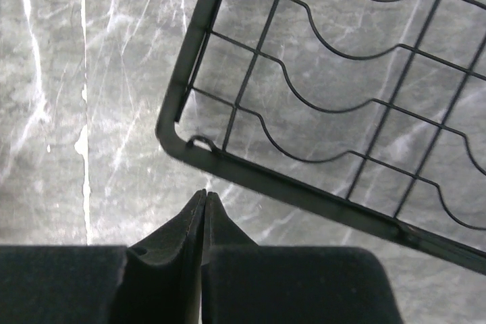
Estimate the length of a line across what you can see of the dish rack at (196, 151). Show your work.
Real size ≈ 22.5 cm
Opposite edges: (158, 139), (468, 139)
Apparent size = 468 − 158 = 310 px
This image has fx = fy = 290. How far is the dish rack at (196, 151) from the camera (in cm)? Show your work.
Depth = focal length × real size ÷ apparent size = 290 × 22.5 ÷ 310 = 21.0 cm
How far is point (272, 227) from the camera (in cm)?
22.6
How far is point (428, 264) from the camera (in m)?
0.229
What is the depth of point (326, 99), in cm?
20.8
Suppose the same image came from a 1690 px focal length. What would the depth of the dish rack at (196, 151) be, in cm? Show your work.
Depth = focal length × real size ÷ apparent size = 1690 × 22.5 ÷ 310 = 122.7 cm
